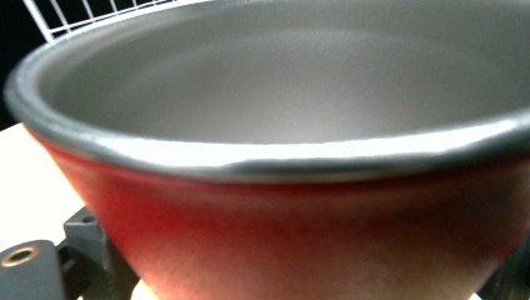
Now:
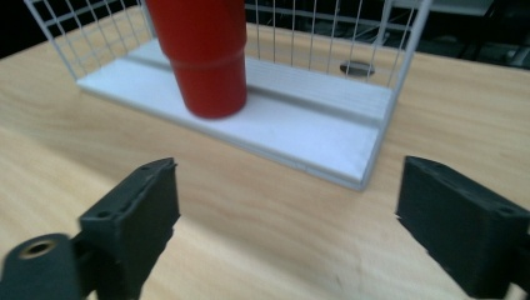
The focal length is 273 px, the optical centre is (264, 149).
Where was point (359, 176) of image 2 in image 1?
out of view
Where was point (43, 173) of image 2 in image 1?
out of view
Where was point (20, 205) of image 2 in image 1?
out of view
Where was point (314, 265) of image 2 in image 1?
out of view
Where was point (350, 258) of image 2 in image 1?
out of view
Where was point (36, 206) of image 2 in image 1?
out of view
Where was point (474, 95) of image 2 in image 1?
out of view
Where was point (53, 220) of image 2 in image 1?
out of view
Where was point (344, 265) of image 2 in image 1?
out of view
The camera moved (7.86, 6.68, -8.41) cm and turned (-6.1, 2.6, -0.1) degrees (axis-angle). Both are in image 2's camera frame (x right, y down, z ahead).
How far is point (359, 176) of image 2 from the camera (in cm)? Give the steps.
Same point in image 1: out of view, so can't triangulate
Depth ≈ 23.9 cm
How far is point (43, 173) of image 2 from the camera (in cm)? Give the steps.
Same point in image 1: out of view, so can't triangulate
Depth ≈ 27.6 cm
